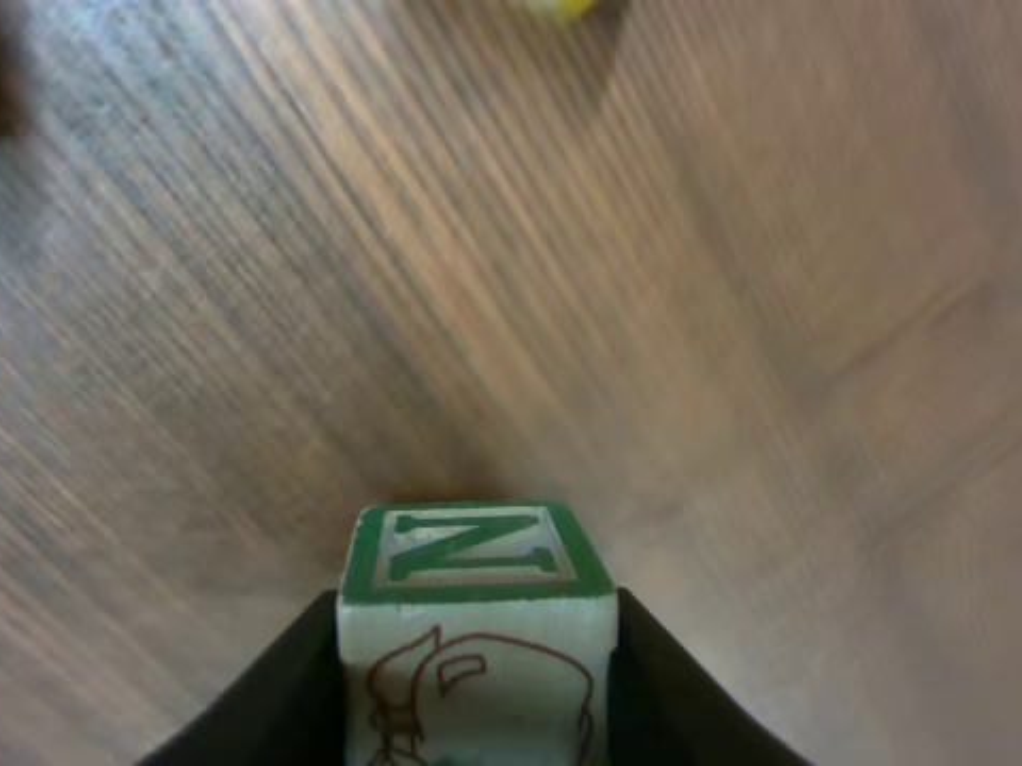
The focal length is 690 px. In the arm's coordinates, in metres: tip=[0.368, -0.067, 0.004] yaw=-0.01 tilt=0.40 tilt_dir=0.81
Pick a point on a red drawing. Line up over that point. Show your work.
Red drawing: at (397, 722)
Going straight down, the gripper lands at: (473, 628)
Error right in the image ≈ -0.013 m
Error up in the image ≈ -0.001 m
Image right, in the arm's axes = (cos(yaw), sin(yaw)) = (cos(-0.01), sin(-0.01)) = (1.000, -0.010)
Image up, in the arm's axes = (-sin(yaw), cos(yaw)) = (0.010, 1.000)
Move = error right * image right + error up * image up = -0.013 * (1.000, -0.010) + (-0.001) * (0.010, 1.000) = (-0.013, -0.001) m
Target = tip + move = (0.368, -0.067) + (-0.013, -0.001) = (0.355, -0.068) m
Length of the move = sqrt((-0.013)^2 + (-0.001)^2) = 0.013 m
Lined up already (within 0.02 m)? 0.013 < 0.02, so yes
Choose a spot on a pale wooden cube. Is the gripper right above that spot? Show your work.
Pale wooden cube: at (475, 603)
Going straight down, the gripper lands at: (473, 628)
Error right in the image ≈ -0.004 m
Error up in the image ≈ 0.013 m
Image right, in the arm's axes = (cos(yaw), sin(yaw)) = (cos(-0.01), sin(-0.01)) = (1.000, -0.010)
Image up, in the arm's axes = (-sin(yaw), cos(yaw)) = (0.010, 1.000)
Move = error right * image right + error up * image up = -0.004 * (1.000, -0.010) + 0.013 * (0.010, 1.000) = (-0.004, 0.013) m
Target = tip + move = (0.368, -0.067) + (-0.004, 0.013) = (0.364, -0.054) m
Length of the move = sqrt((-0.004)^2 + 0.013^2) = 0.014 m
Lined up (within 0.02 m)? 0.014 < 0.02, so yes
